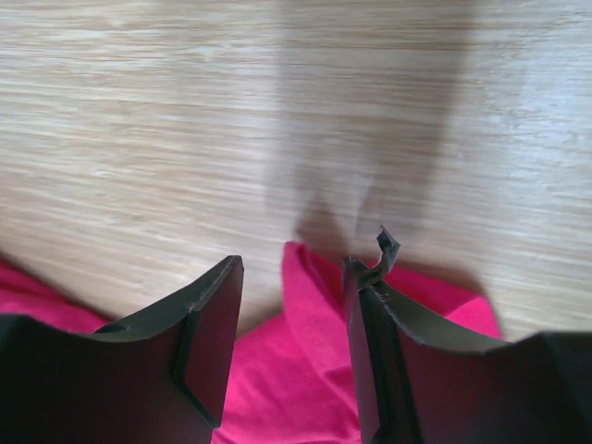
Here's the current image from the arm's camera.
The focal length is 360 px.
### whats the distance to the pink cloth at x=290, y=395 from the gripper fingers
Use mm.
100

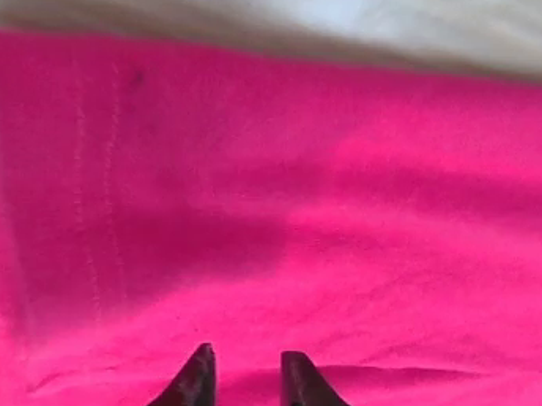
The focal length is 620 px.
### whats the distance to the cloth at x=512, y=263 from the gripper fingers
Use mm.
91

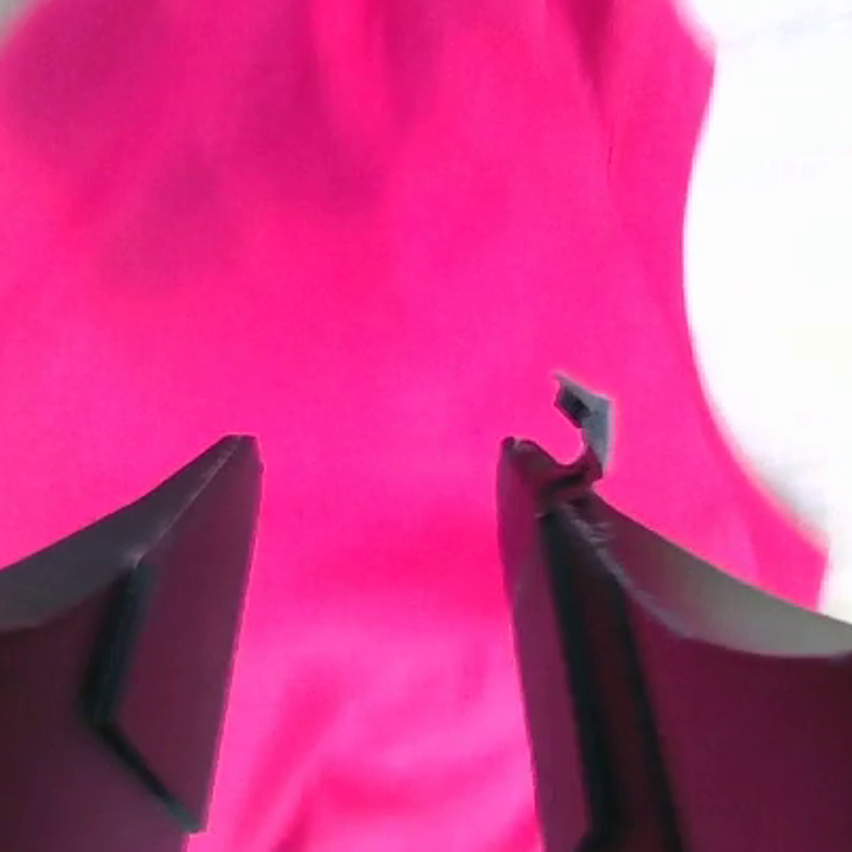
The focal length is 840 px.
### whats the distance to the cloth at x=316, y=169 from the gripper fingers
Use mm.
67

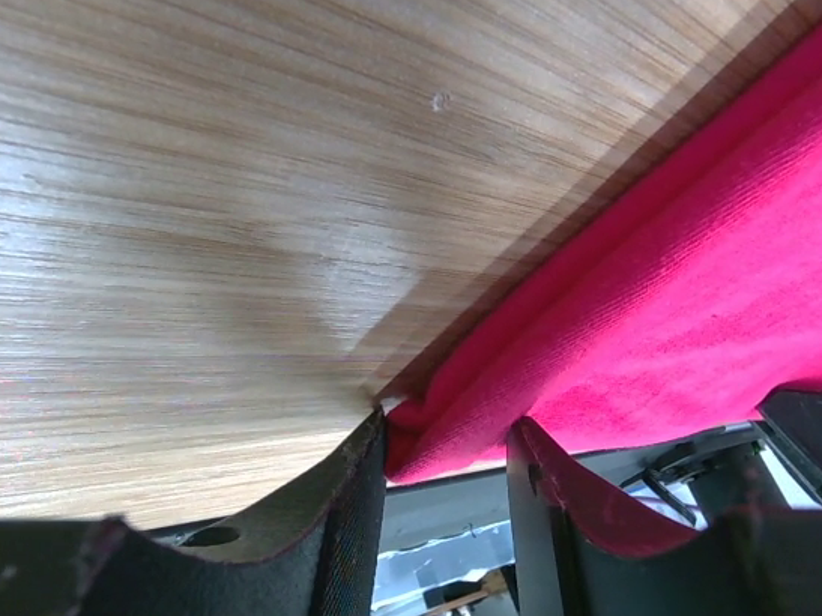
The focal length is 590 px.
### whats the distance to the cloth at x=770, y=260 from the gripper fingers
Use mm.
83

